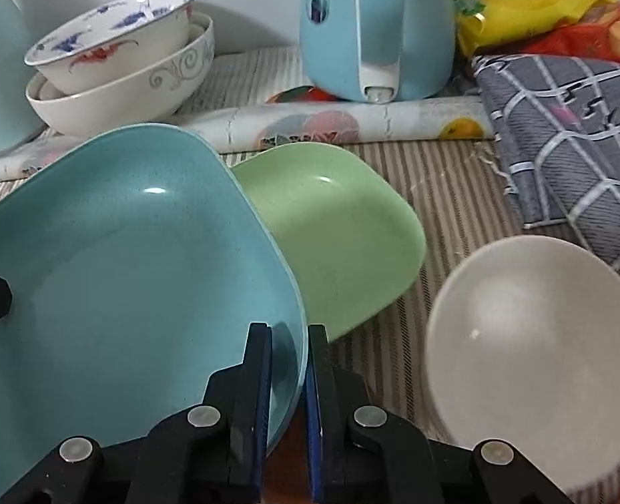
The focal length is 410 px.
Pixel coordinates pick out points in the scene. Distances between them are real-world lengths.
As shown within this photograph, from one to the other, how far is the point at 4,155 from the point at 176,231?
36.6cm

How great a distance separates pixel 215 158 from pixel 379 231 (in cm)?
14.8

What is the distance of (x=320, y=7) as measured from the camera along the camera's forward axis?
289 mm

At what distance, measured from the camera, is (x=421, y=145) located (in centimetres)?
31.3

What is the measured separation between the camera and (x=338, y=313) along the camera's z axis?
0.780ft

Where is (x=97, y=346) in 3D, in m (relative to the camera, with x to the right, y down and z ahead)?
(-0.083, 0.038, 0.144)

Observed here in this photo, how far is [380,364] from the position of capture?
0.715 ft

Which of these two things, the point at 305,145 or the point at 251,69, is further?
the point at 251,69

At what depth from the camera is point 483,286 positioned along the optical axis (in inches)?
7.42

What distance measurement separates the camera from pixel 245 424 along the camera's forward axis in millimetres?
76

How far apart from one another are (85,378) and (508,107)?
29.2 centimetres

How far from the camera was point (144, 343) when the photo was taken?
14.2 centimetres

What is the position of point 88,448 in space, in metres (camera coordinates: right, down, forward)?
(-0.041, 0.037, 0.062)

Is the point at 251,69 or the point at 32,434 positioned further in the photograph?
the point at 251,69

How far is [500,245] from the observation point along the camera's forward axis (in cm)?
18.4

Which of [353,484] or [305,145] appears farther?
[305,145]

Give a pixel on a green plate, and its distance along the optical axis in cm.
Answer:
[339,231], 27.3 cm

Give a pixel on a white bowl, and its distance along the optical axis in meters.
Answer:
(539,352), 0.201 meters

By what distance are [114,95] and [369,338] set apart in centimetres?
25.6
